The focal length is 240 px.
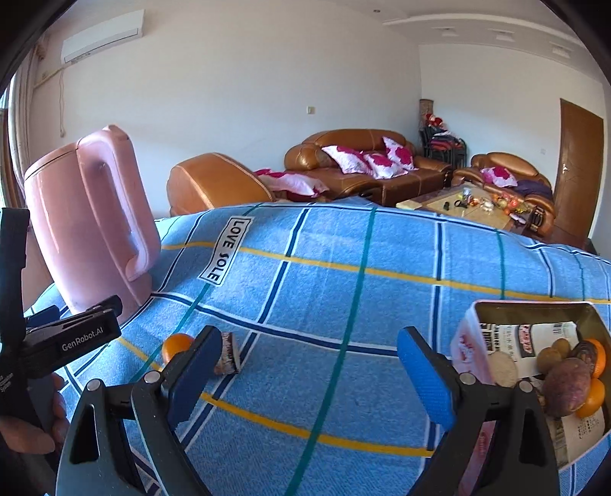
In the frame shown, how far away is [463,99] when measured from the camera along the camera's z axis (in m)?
2.551

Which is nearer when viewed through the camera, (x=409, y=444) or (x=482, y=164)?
(x=409, y=444)

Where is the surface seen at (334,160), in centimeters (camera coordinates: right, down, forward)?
(25.2, -97.6, 208.9)

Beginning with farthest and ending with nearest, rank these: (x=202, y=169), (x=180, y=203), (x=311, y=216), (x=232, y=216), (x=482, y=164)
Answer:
1. (x=482, y=164)
2. (x=180, y=203)
3. (x=202, y=169)
4. (x=232, y=216)
5. (x=311, y=216)

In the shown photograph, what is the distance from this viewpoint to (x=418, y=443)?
0.106 m

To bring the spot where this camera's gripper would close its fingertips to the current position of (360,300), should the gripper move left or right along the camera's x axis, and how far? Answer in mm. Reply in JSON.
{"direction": "right", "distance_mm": 48}

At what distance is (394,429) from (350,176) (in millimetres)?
1971

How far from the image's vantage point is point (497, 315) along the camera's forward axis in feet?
0.498

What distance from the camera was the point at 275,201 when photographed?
3.173 ft

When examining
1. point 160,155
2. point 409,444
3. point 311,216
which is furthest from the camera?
point 160,155

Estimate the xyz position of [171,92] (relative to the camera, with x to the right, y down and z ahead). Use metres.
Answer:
(-1.176, -1.462, 1.358)

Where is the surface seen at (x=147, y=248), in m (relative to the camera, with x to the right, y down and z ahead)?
(-0.161, -0.015, 0.195)

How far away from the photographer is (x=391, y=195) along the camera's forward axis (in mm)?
1986

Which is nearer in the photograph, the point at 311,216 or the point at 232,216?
the point at 311,216

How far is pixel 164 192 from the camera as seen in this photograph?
1754 millimetres

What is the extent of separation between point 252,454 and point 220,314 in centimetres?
13.9

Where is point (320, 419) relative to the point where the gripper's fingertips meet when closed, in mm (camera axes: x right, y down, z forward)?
(7, 69, 2)

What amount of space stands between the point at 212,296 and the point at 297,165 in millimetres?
2192

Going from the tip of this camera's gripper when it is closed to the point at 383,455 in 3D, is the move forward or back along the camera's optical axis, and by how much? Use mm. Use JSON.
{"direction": "back", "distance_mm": 25}

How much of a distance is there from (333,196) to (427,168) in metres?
1.825

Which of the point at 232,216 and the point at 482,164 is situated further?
the point at 482,164

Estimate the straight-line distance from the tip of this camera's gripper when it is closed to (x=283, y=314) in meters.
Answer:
0.090

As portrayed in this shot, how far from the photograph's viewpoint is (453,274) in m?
0.203

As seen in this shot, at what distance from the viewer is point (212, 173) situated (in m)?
0.951

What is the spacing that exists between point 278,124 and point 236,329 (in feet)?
7.974

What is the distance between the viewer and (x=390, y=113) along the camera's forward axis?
2.881 meters

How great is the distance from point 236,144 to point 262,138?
279mm
